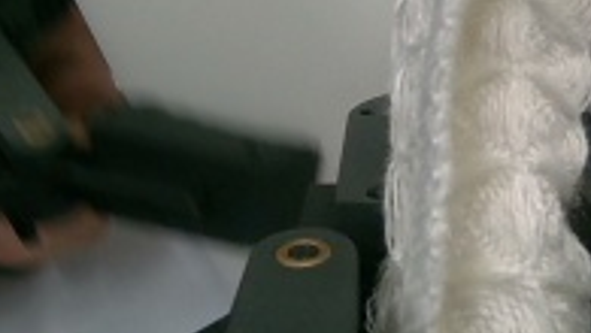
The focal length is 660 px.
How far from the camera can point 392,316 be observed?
7.2 cm

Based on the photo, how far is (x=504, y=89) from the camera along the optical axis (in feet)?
0.251

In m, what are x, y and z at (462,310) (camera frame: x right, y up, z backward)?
(0.018, -0.015, -0.069)

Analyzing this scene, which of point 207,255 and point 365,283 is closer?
point 365,283

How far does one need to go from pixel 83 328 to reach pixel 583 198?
207 mm

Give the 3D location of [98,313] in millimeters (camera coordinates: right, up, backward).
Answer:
(-67, -51, -250)

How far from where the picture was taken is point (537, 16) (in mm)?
80

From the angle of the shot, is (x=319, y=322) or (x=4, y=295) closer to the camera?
(x=319, y=322)

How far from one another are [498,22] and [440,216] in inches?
1.07

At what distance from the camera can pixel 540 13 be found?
3.16 inches

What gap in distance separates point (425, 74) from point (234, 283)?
178mm

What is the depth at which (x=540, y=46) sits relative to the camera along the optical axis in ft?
0.260

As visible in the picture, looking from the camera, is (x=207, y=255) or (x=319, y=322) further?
(x=207, y=255)

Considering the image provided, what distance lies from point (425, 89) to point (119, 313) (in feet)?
0.648

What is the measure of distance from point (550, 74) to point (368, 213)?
1.12 inches

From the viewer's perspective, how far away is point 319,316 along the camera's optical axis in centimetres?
6.4

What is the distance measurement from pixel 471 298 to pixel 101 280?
21.3cm

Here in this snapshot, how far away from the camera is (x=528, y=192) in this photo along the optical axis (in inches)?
2.82

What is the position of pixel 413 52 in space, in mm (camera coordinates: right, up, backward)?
(14, 14, -78)

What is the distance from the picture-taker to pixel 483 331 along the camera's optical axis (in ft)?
0.222

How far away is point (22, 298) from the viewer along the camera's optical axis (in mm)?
267
